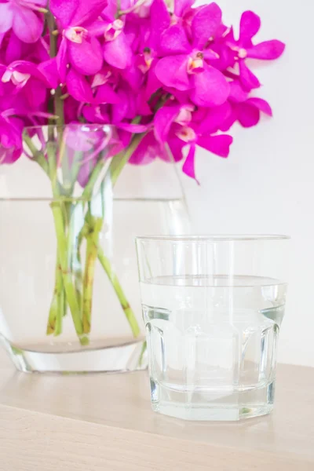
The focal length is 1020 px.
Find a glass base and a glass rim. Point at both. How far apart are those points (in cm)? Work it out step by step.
Glass base: pixel (212, 403), depth ≈ 55.9 cm
Glass rim: pixel (213, 237), depth ≈ 57.4 cm
Difference across the image ≈ 9.1 cm
Depth difference = 57.4 − 55.9 = 1.5 cm
Distance = √(difference across the image² + depth difference²) = √(9.1² + 1.5²) = 9.2 cm
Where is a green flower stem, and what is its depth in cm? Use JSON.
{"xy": [67, 271], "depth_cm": 66.6}
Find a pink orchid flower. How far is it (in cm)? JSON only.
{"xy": [193, 60], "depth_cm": 64.3}
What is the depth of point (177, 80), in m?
0.644
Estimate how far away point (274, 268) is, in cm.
56.7
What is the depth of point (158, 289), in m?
0.578
